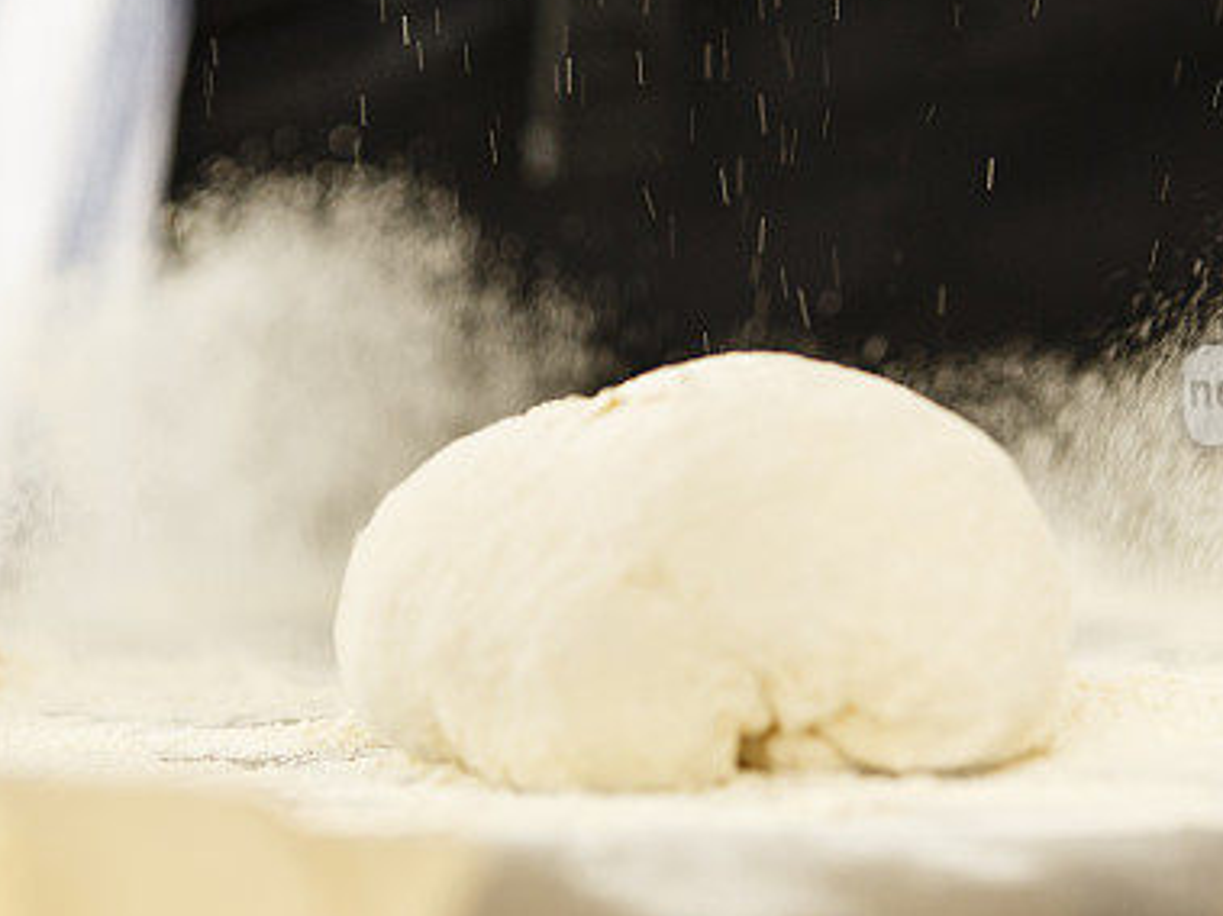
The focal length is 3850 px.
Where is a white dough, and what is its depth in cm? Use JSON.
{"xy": [711, 588], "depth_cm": 85.3}
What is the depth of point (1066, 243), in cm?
117.4
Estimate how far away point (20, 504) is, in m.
1.257
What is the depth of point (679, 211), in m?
1.201
